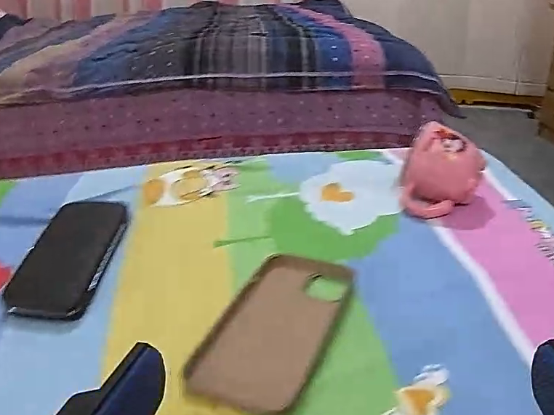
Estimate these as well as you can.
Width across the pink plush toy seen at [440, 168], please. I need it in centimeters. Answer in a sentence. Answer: The real width of the pink plush toy seen at [440, 168] is roughly 8.0 cm.
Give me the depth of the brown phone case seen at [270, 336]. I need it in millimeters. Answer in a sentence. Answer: The brown phone case seen at [270, 336] sits 291 mm from the camera.
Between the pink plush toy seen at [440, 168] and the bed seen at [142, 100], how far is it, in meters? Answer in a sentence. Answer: The bed seen at [142, 100] and the pink plush toy seen at [440, 168] sit about 0.897 m from each other.
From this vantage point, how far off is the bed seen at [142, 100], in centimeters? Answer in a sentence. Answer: In camera coordinates, the bed seen at [142, 100] has a depth of 103.8 cm.
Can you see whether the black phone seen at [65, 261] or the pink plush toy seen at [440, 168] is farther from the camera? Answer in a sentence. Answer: Comparing the pink plush toy seen at [440, 168] and the black phone seen at [65, 261], the more distant object is the pink plush toy.
